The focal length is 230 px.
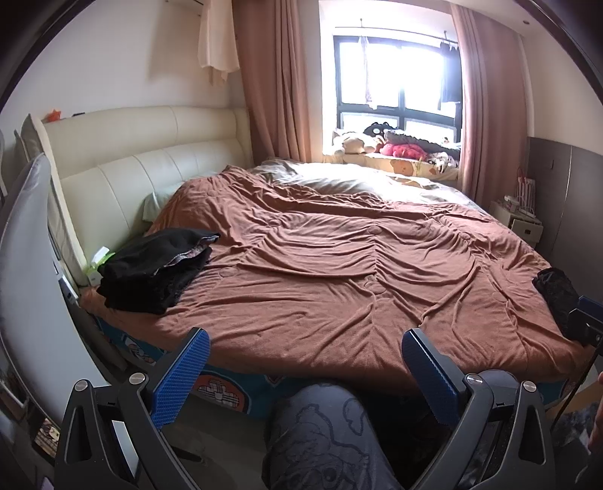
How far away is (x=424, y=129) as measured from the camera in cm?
215.2

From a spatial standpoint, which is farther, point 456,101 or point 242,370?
point 456,101

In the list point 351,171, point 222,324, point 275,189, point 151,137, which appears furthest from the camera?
point 351,171

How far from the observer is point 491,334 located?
1.149 ft

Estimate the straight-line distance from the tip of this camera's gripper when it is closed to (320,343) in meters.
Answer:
0.289

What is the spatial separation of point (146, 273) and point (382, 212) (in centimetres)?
89.8

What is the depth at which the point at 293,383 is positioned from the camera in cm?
38.6

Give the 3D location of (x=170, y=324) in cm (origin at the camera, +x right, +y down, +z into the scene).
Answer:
(-28.3, 13.3, 42.7)

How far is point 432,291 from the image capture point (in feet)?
1.689

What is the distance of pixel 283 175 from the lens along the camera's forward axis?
1408mm

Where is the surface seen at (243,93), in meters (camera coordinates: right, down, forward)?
(-0.531, -1.518, 1.624)

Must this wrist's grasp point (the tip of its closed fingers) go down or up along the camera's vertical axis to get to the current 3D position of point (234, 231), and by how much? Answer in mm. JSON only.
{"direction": "up", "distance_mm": 154}

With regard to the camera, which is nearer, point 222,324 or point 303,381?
point 303,381

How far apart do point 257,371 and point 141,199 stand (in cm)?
90.9

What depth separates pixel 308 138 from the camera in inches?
68.87

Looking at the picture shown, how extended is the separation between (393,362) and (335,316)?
0.158m

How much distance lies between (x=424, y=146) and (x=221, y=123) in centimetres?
174.4

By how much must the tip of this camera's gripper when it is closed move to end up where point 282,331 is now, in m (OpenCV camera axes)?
(-0.038, 0.098, 0.295)

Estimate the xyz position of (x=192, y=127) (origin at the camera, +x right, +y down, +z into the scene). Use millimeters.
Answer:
(-685, -841, 1144)

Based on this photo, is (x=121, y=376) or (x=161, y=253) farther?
(x=121, y=376)

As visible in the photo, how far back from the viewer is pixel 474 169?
1.396 metres

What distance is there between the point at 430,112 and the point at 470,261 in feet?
7.973

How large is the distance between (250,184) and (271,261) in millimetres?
620

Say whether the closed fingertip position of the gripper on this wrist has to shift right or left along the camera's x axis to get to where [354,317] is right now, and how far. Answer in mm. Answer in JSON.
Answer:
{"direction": "right", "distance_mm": 105}

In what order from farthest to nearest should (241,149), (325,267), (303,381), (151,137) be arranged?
(241,149), (151,137), (325,267), (303,381)

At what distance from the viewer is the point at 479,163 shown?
134.9cm

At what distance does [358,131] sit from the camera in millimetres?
2363
